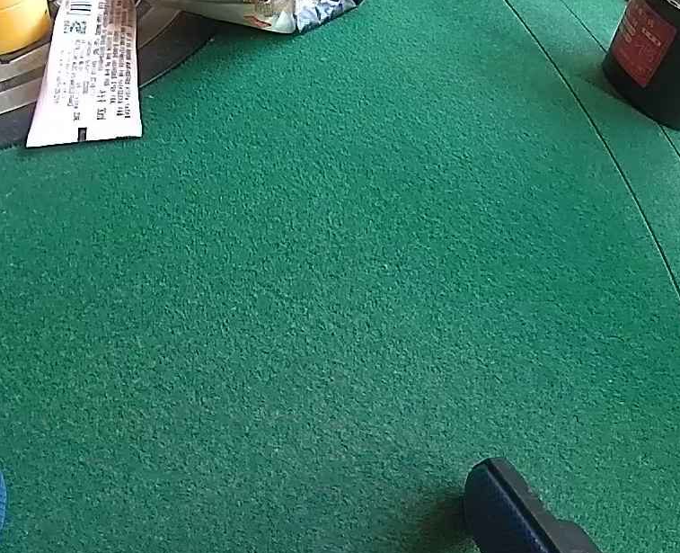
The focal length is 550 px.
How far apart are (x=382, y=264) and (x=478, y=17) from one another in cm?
17.3

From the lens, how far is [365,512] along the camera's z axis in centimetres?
11.2

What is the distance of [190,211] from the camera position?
152 mm

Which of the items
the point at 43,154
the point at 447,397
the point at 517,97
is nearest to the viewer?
the point at 447,397

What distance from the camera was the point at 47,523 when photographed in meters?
0.10

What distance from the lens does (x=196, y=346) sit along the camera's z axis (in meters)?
0.13

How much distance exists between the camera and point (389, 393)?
13.0cm

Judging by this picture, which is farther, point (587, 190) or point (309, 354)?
point (587, 190)

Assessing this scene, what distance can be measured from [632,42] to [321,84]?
0.15m

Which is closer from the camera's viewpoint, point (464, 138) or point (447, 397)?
point (447, 397)

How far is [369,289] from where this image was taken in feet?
0.48

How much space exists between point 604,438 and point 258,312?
0.10m

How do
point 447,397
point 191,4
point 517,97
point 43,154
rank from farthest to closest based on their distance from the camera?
point 517,97, point 191,4, point 43,154, point 447,397

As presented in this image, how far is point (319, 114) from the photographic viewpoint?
0.18 m

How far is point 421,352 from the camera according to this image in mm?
138

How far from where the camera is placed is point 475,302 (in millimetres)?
149

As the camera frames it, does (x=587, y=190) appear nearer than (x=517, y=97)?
Yes

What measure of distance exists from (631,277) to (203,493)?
0.15 meters

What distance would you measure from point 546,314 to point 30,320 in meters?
0.14

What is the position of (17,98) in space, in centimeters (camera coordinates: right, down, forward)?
(-11.6, -6.8, 17.1)

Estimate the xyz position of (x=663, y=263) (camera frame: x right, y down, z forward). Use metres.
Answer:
(0.117, -0.006, 0.173)

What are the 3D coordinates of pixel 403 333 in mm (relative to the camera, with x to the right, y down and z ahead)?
(16, 14, 140)

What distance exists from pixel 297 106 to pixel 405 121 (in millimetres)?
38
